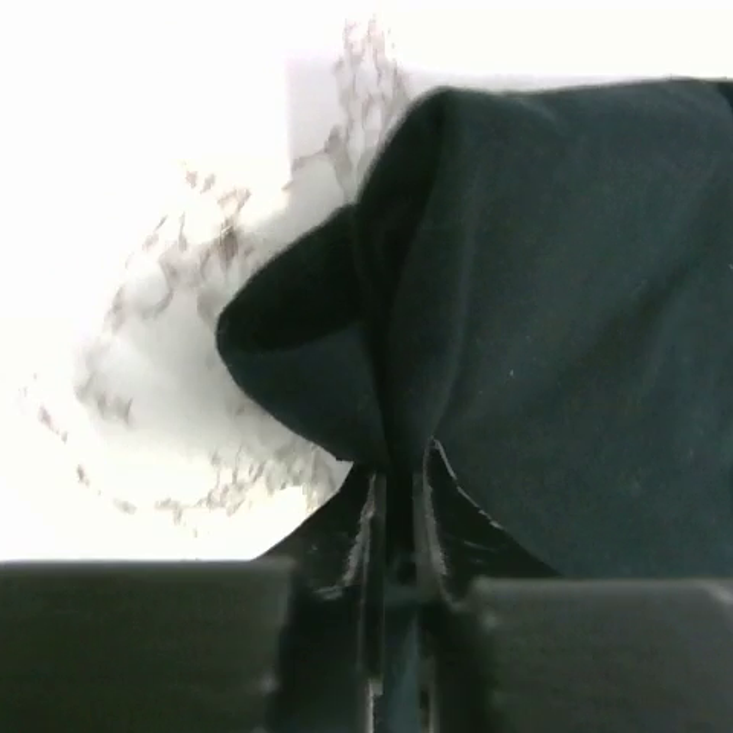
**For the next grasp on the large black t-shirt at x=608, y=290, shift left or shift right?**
right

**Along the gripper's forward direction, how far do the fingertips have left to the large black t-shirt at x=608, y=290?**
1.6 in

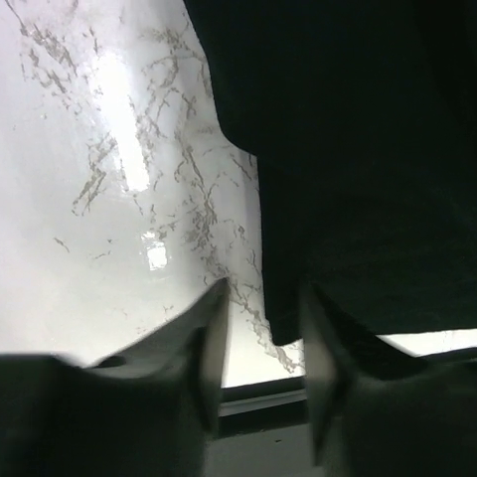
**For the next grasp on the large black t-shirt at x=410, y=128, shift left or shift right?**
right

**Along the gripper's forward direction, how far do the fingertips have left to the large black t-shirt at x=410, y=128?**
1.2 in

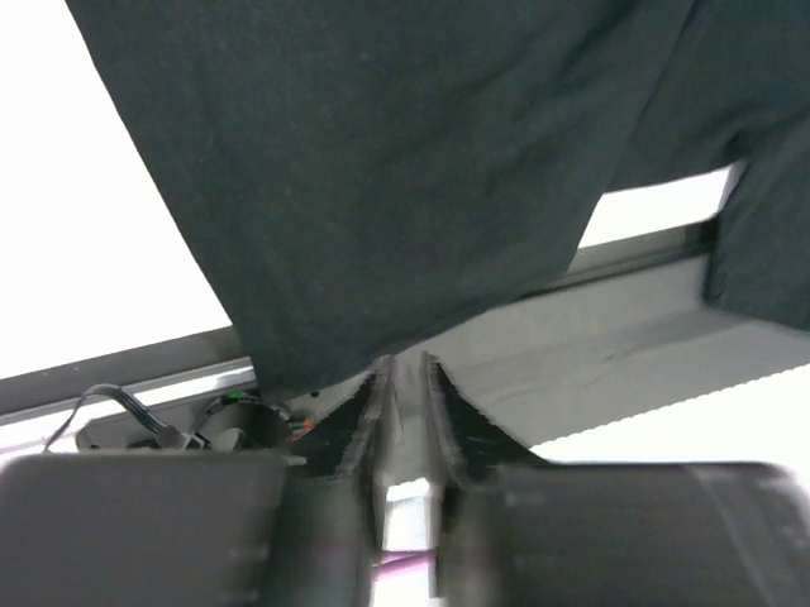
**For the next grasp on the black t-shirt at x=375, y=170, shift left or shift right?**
left

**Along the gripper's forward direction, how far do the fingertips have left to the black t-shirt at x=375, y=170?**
6.9 in

